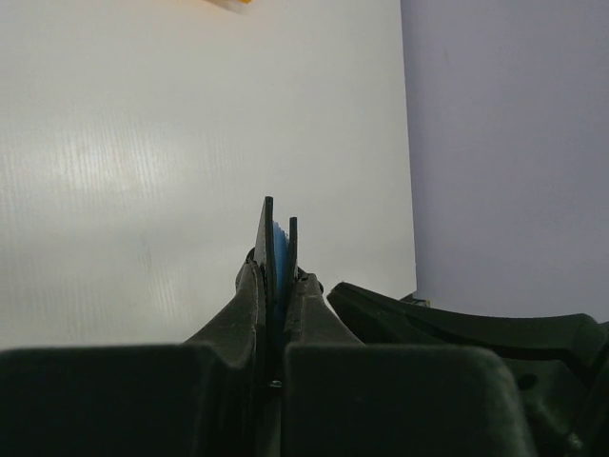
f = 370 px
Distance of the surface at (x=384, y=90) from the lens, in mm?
About 667 mm.
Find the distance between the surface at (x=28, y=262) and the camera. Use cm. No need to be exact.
About 28 cm.
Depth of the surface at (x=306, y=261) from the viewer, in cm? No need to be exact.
About 52 cm.
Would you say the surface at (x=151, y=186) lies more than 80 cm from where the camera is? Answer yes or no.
No.
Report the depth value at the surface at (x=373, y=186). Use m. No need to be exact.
About 0.64 m.
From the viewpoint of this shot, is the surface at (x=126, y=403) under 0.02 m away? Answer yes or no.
No.
